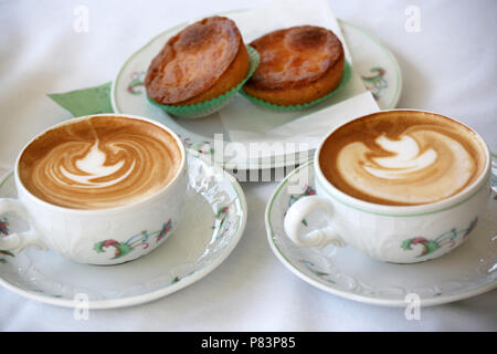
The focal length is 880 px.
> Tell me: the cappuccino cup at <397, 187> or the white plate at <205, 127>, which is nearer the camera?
The nearer one is the cappuccino cup.
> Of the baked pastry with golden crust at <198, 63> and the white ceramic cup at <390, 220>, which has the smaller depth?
The white ceramic cup is nearer the lens.
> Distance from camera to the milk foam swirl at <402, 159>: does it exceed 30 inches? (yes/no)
No.
